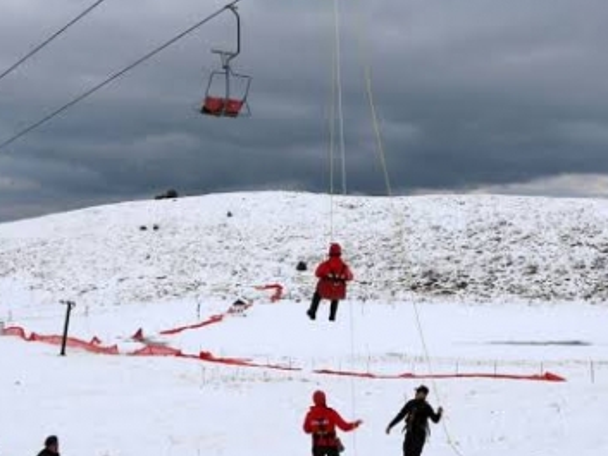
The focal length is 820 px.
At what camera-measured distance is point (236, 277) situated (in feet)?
232

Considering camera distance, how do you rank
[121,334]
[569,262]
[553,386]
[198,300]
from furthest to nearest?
[569,262] → [198,300] → [121,334] → [553,386]

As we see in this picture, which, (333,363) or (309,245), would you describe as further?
(309,245)

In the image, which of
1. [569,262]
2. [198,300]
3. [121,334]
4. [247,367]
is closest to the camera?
[247,367]

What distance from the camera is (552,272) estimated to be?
219ft

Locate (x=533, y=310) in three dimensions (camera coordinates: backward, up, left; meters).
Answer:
(-55.88, -5.53, -15.35)

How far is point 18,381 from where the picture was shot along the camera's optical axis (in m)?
31.0

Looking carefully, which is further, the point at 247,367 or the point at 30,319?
the point at 30,319

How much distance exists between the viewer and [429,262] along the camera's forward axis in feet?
237

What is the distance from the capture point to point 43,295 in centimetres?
6915

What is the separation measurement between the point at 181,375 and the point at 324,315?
17.7m

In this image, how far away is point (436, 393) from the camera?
26134mm

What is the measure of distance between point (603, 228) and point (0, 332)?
5665 centimetres

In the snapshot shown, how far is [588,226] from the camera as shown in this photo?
263 feet

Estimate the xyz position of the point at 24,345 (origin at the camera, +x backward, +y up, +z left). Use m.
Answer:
(-40.51, -5.77, 13.76)

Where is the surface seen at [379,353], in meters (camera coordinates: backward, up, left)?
(-41.04, -6.21, -3.73)

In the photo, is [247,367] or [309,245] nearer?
[247,367]

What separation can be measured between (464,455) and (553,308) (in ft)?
137

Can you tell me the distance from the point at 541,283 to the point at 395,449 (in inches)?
1897

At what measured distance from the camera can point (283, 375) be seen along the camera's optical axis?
31.8m

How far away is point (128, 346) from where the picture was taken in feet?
138

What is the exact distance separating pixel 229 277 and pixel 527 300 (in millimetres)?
25010

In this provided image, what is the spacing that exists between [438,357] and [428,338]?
6.44 metres
